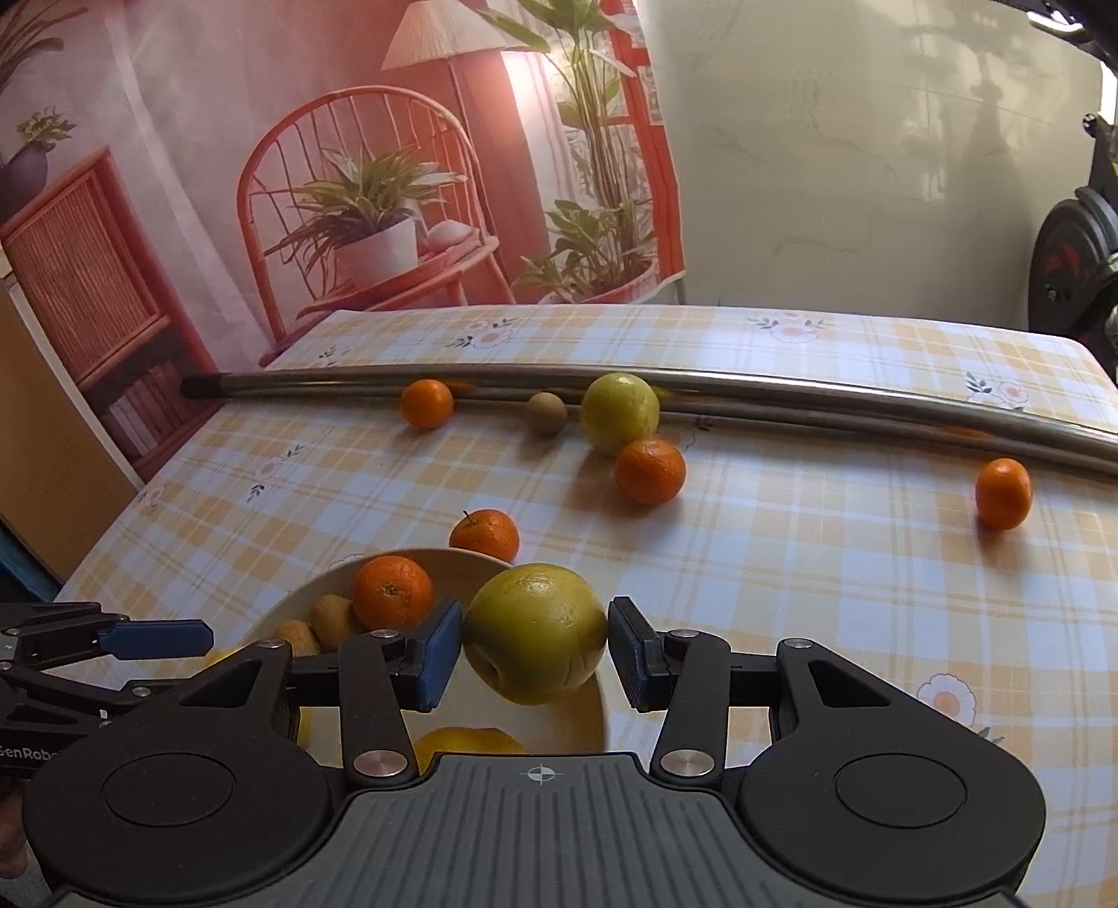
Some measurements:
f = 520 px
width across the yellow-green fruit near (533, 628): 3.9 centimetres
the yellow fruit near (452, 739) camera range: 14.4 centimetres
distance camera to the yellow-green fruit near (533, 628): 12.9 centimetres
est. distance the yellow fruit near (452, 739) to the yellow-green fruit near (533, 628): 5.0 centimetres
